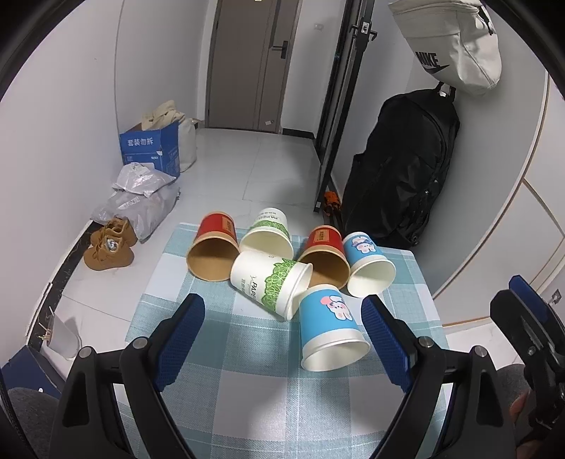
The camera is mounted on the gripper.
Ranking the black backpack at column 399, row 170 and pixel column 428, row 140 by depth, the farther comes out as the black backpack at column 399, row 170.
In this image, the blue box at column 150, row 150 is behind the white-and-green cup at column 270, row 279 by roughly 690 mm.
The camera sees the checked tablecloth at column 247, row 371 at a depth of 196 mm.
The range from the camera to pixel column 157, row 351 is 62 mm.
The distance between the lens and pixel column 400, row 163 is 384 mm.
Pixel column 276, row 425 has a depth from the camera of 154 mm.
